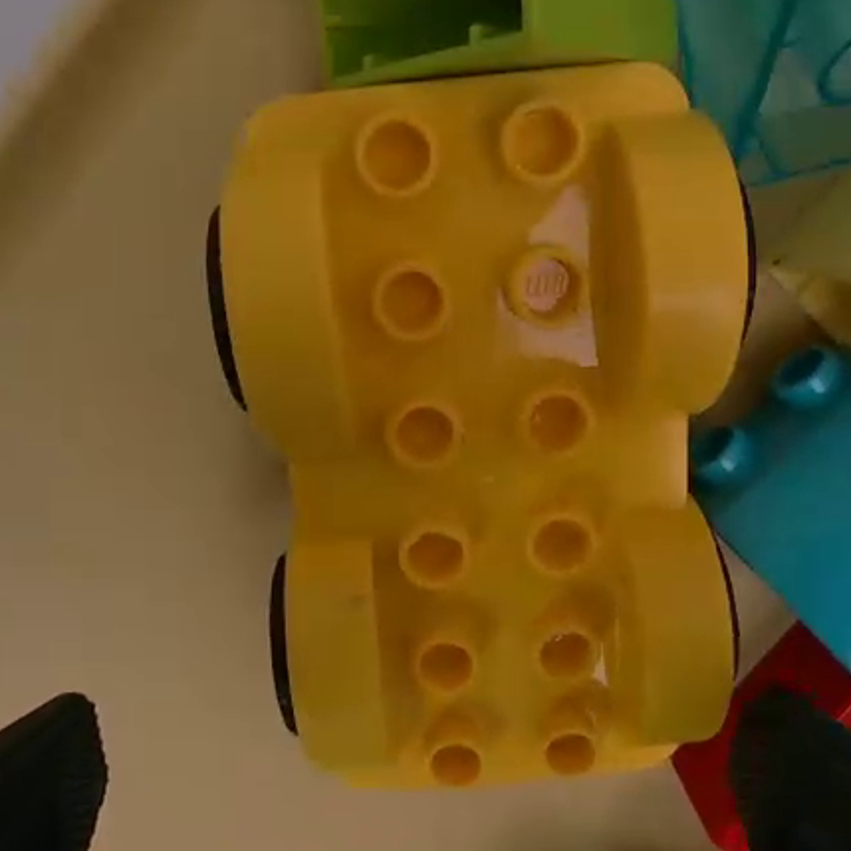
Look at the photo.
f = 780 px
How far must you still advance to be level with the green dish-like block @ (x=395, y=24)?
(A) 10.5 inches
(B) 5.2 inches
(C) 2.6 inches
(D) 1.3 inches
(D) 1.3 inches
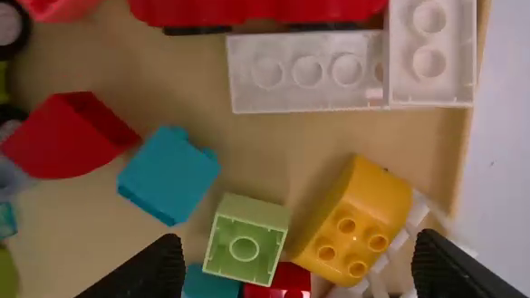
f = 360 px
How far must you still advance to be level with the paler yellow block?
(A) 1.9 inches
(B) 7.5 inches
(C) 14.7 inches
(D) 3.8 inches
(A) 1.9 inches
